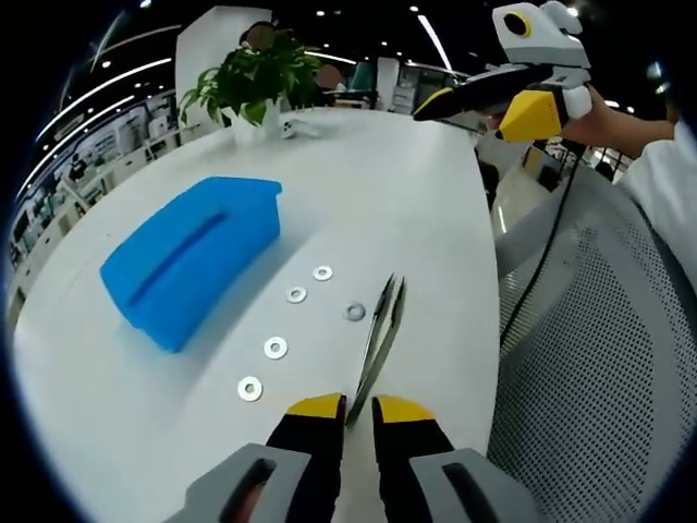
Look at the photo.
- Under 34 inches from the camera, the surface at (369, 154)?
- Yes.
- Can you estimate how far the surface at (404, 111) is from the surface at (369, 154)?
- 214.1 inches.
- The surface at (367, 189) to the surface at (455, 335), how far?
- 9.1 inches.
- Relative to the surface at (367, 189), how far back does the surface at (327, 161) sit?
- 2.9 inches.
